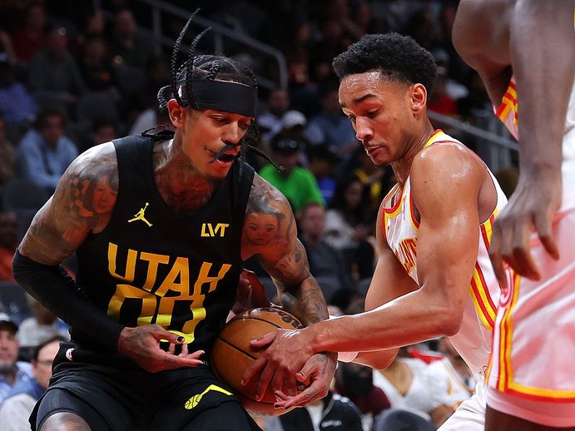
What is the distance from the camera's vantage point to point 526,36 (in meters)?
2.08

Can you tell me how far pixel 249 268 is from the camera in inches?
348

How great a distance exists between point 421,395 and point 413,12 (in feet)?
36.5

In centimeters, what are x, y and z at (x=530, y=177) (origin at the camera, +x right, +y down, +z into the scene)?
(51, -8, 203)

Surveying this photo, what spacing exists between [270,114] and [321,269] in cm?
318

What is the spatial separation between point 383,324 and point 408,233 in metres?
0.45

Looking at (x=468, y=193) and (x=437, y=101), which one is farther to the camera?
(x=437, y=101)

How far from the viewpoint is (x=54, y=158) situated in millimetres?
10726

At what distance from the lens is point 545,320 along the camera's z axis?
2.10 metres

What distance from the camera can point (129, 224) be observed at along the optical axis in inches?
149

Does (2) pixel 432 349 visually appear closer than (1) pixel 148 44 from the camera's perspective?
Yes

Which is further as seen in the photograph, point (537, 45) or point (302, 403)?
point (302, 403)

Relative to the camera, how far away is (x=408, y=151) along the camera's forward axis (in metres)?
3.71

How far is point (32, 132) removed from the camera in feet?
35.2

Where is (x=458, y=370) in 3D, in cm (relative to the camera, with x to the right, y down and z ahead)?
(144, 131, 823)

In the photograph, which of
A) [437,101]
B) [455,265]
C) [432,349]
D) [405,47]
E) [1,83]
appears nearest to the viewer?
[455,265]

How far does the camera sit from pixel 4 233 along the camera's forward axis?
30.1 ft

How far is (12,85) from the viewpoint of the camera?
11418 mm

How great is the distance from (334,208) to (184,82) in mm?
7388

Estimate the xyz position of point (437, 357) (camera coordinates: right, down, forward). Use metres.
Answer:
(1.16, 1.10, 7.55)

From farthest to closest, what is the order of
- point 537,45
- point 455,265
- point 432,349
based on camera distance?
point 432,349, point 455,265, point 537,45

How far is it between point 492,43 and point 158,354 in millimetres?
1780

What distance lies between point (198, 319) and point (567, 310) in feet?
6.71
